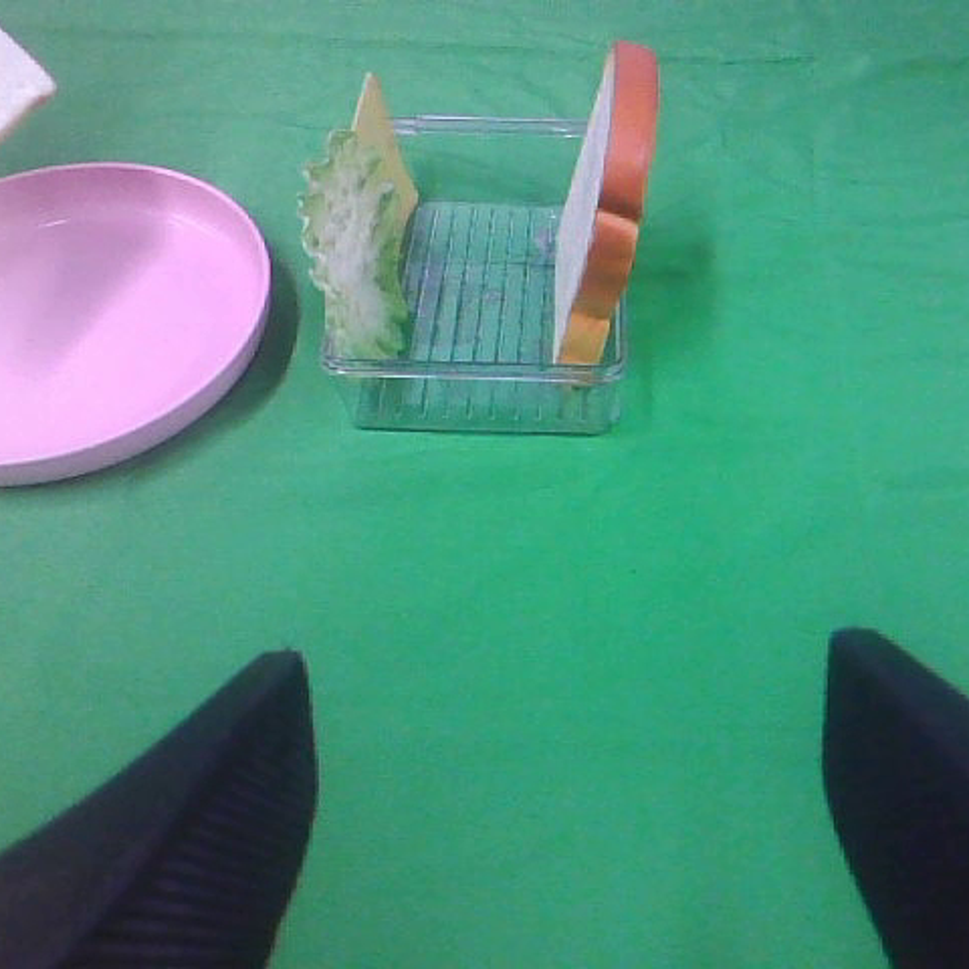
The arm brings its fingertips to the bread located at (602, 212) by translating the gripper 25 millimeters right, 15 millimeters up and 315 millimeters forward.
